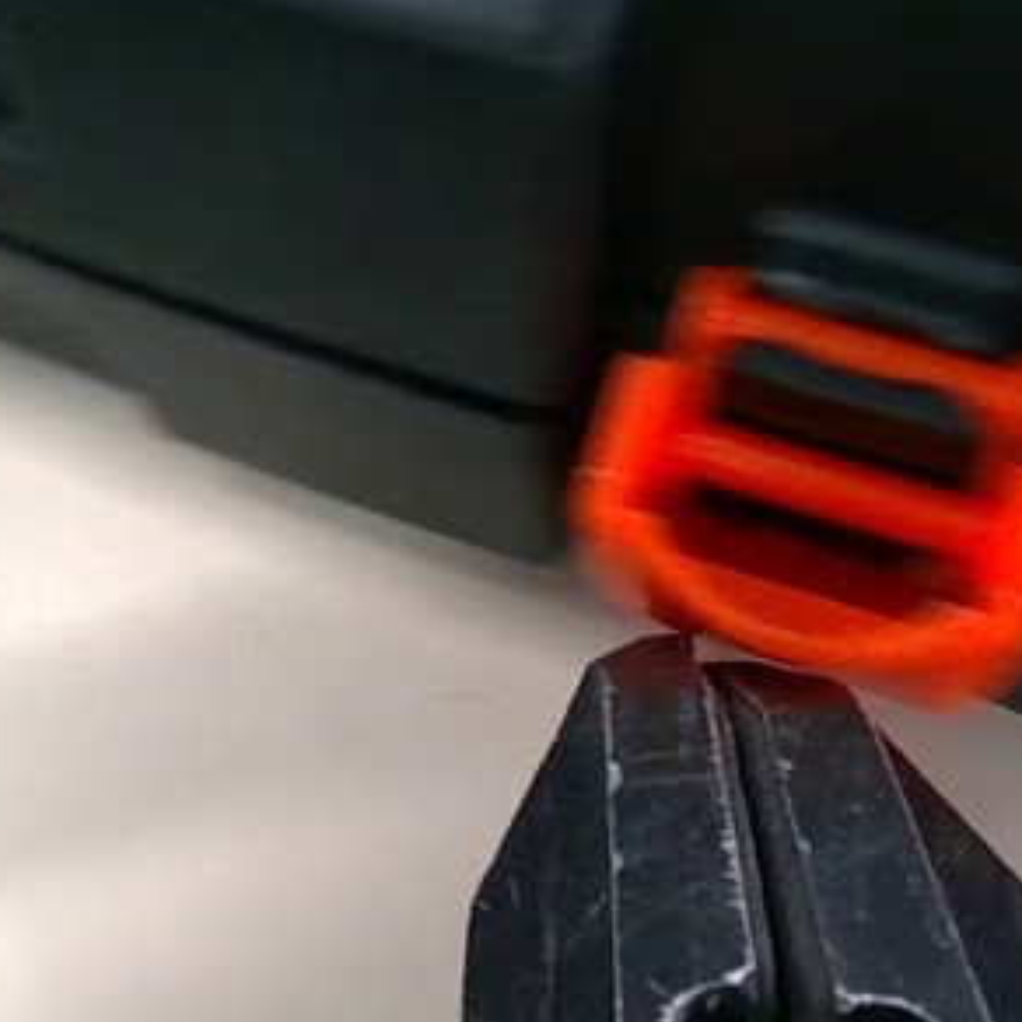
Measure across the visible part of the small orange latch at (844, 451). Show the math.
Physical size ≈ 2.1 cm
Edges: (784, 661), (878, 335)
Size in the image = sqrt((878 - 784)^2 + (661 - 335)^2) = 339 px
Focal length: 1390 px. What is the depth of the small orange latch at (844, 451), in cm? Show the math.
Distance = focal length * physical size / size in the image = 1390 * 2.1 / 339 = 8.6 cm
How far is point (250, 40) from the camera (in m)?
0.078
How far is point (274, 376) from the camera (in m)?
0.107
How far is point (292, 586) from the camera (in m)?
0.129
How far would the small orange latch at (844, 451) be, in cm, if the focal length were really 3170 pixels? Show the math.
Distance = focal length * physical size / size in the image = 3170 * 2.1 / 339 = 19.6 cm
